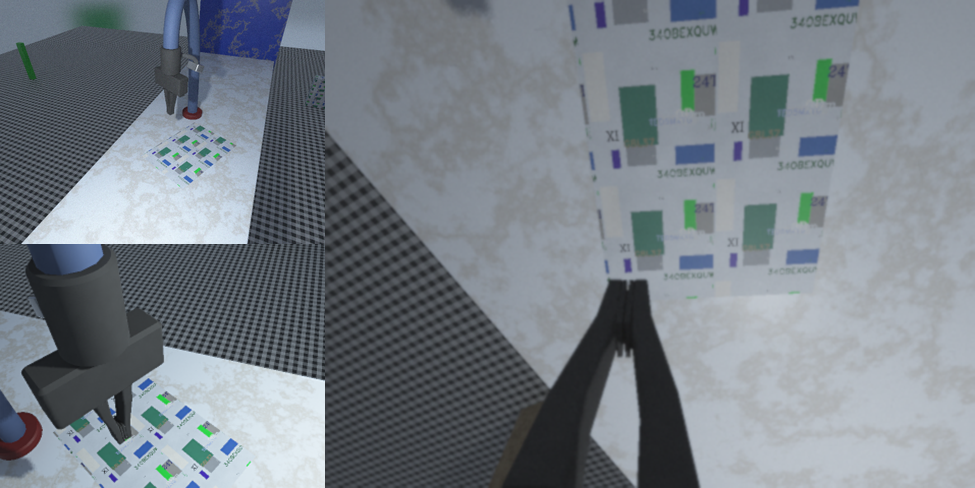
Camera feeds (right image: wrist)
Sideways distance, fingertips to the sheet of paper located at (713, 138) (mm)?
Right by 62 mm
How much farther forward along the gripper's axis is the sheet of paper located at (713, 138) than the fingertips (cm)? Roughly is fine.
About 15 cm
